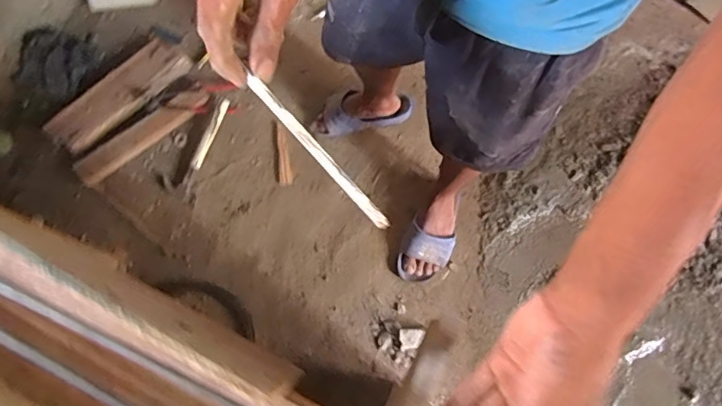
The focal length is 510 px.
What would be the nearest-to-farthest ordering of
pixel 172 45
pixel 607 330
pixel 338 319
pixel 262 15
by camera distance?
pixel 607 330 → pixel 262 15 → pixel 338 319 → pixel 172 45

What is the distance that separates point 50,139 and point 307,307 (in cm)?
85.3

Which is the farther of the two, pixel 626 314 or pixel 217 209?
pixel 217 209

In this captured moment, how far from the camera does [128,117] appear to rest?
4.510 ft

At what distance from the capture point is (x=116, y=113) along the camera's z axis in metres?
1.368

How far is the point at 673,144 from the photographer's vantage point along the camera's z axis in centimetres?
31.4

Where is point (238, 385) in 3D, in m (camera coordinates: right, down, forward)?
(-0.070, 0.104, 0.290)

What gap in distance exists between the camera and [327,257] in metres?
1.272

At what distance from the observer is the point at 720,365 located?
1164mm

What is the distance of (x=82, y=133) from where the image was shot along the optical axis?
1.340m

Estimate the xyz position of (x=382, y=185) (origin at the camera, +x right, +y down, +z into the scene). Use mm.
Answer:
(57, -47, 1331)

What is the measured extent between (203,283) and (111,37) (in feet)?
2.524

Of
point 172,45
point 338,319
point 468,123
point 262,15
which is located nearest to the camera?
point 262,15

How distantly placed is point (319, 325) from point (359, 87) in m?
0.622

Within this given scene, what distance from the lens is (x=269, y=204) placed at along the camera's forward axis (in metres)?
1.319

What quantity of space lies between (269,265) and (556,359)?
1045 mm

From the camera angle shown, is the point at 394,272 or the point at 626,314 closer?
the point at 626,314

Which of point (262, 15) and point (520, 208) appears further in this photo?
point (520, 208)

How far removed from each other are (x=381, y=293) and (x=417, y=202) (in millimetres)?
251

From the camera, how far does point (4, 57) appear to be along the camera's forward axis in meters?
1.438

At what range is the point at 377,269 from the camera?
1.260m

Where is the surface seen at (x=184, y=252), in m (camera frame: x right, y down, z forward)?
(-0.448, 0.127, 1.288)

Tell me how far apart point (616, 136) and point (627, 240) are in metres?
1.108
